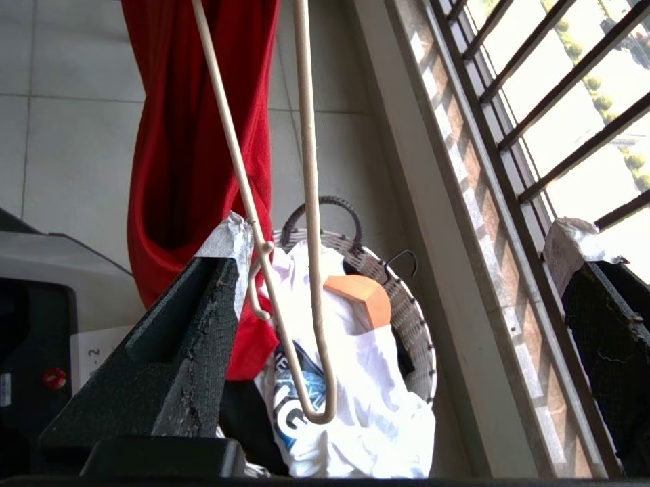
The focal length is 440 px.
I need to know which of point [433, 147] and point [556, 341] is farther from the camera.
Point [433, 147]

I need to know which of point [85, 51] and point [69, 272] is farther from the camera.
Point [85, 51]

I need to know which of point [395, 450] and point [92, 276] is farther from the camera.
Point [92, 276]

how far away is point [18, 74] from the camera in this shot
Report lengths in centimetres.
111.3 centimetres

